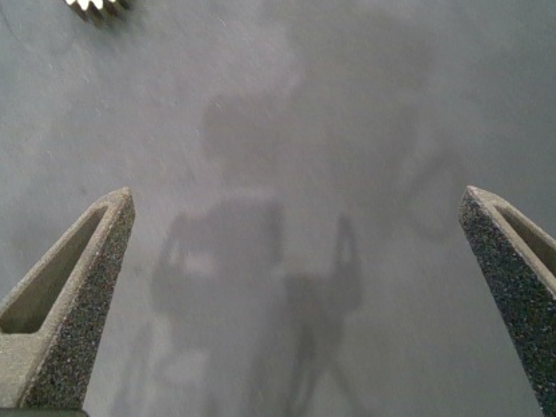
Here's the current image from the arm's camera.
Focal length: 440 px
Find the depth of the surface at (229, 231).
About 27.0 cm

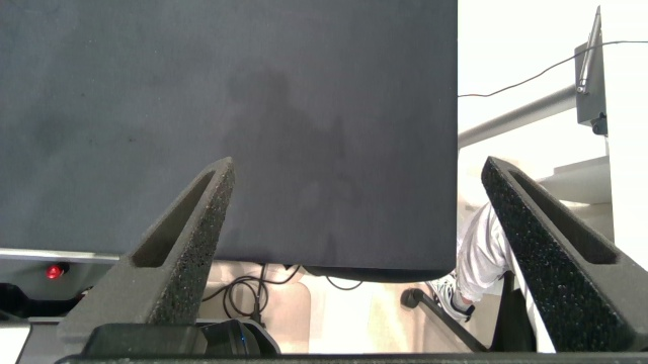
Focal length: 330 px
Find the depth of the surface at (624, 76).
About 55.9 cm

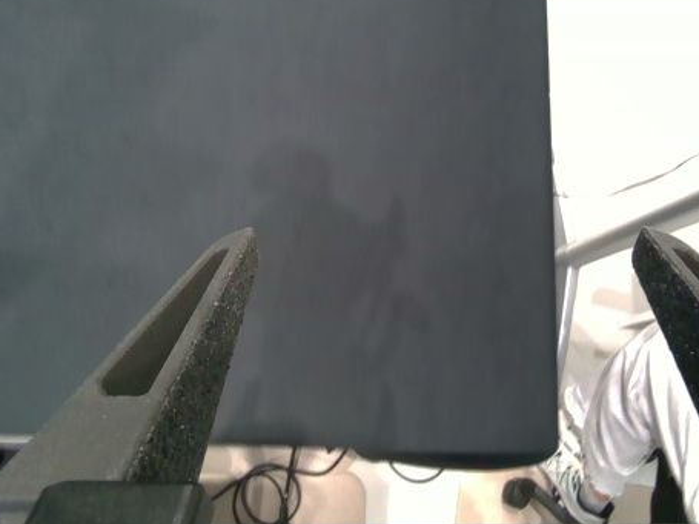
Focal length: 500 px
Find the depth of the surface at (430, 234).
About 43.3 cm

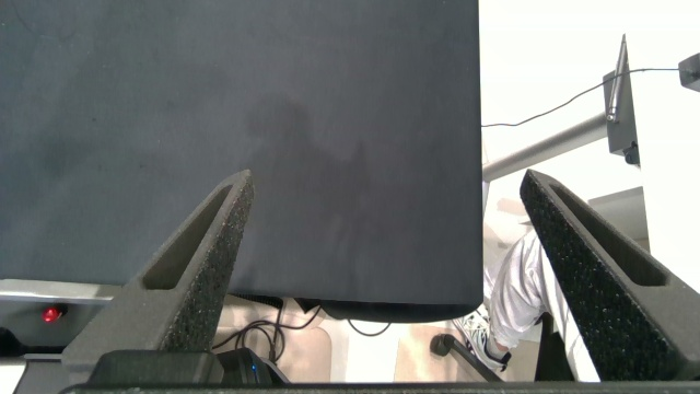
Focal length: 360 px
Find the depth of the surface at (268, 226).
About 35.0 cm

